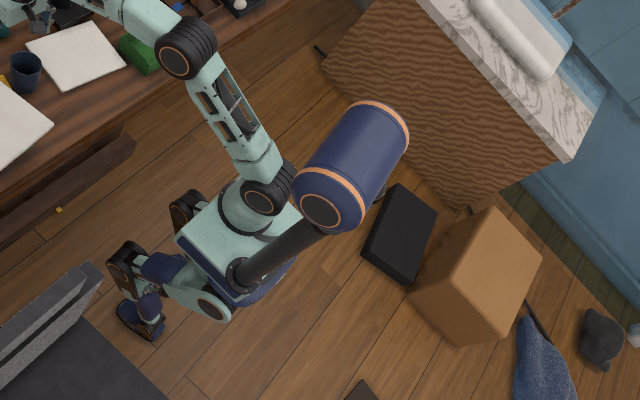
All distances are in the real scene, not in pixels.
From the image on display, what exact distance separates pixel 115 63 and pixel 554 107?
1911 millimetres

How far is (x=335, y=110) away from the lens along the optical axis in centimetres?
290.7

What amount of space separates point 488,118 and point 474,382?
128.0 centimetres

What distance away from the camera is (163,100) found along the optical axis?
2.435 m

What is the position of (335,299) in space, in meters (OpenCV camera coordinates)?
(0.070, 0.450, 2.485)

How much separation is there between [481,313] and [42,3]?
2036 millimetres

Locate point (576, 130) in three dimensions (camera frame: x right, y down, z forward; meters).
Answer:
(1.179, -0.319, 2.526)

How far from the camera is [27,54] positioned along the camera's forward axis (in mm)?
1330

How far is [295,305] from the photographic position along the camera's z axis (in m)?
2.378

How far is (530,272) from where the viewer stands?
105.01 inches

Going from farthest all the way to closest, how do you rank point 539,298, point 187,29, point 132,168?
point 539,298, point 132,168, point 187,29

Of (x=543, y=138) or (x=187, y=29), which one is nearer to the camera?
(x=187, y=29)

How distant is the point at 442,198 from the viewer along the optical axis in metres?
3.037

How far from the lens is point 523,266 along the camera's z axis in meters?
2.659

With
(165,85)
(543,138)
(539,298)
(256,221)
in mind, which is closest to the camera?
(256,221)

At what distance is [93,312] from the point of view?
1982mm

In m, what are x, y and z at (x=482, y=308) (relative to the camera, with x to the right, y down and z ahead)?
(0.719, 0.480, 2.431)

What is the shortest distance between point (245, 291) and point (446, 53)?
65.37 inches

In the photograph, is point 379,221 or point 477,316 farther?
point 379,221

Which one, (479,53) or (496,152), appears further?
(496,152)

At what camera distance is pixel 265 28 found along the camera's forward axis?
288.1 centimetres

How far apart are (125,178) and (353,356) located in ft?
4.039

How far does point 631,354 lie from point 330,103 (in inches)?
93.73
